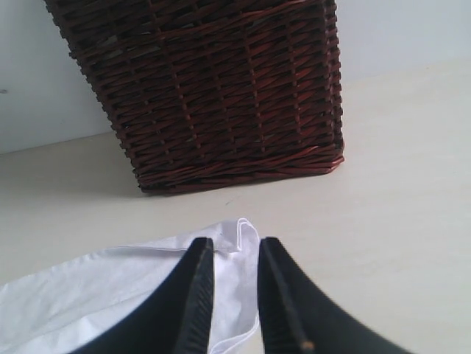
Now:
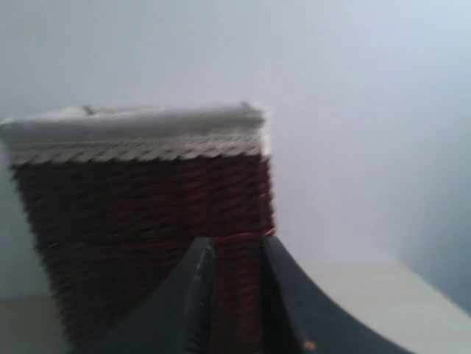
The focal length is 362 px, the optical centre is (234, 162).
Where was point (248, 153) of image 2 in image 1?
out of view
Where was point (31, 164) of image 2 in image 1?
out of view
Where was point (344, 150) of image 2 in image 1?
out of view
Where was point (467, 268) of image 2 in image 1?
out of view
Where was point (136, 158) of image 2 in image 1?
out of view
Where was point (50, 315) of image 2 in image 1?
[115, 142]
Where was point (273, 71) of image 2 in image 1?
out of view
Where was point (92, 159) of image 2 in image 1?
out of view
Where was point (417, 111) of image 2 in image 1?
out of view
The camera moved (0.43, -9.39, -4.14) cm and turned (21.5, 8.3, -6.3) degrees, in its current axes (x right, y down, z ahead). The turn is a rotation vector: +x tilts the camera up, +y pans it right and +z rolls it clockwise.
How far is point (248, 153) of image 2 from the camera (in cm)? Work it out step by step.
Same point in image 1: out of view, so can't triangulate
Estimated depth: about 41.1 cm
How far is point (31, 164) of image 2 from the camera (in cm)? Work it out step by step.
Same point in image 1: out of view, so can't triangulate
Estimated depth: about 40.7 cm
